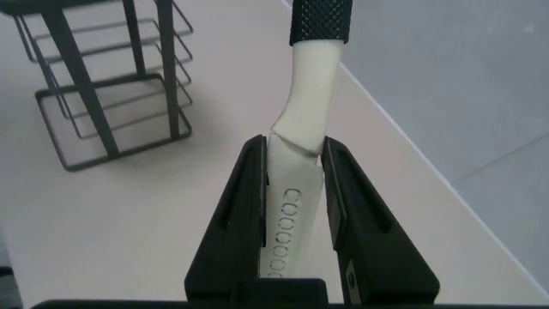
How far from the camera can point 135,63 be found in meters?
0.366

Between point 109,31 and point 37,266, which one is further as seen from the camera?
point 109,31

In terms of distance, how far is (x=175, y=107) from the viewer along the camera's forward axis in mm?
301

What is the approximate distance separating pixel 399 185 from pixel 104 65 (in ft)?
1.486

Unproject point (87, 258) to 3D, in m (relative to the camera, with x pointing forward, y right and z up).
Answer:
(0.247, -0.165, -0.093)

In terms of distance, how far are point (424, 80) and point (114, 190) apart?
1.464ft

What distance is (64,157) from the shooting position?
28.8 centimetres

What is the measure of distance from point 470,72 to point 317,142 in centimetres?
38.7

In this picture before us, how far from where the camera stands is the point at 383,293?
6.2 cm

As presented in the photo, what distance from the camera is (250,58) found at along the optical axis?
487mm

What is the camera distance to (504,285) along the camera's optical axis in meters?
0.385

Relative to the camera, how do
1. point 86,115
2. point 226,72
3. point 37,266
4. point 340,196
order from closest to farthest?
point 340,196
point 37,266
point 86,115
point 226,72

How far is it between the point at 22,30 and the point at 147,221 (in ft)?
1.025

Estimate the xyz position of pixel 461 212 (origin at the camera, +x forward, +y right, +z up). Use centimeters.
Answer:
(43.6, 29.4, -9.1)

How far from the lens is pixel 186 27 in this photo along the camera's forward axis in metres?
0.477

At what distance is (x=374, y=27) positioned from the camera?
0.463 meters

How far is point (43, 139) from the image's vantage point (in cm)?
29.3

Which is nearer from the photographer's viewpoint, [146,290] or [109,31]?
[146,290]

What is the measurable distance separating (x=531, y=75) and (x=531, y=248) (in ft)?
0.793

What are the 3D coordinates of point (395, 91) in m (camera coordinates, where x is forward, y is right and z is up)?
(0.472, 0.206, 0.106)

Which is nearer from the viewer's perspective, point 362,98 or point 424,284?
point 424,284

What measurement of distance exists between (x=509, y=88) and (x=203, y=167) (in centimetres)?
39.5

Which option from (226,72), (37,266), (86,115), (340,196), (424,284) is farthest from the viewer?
(226,72)
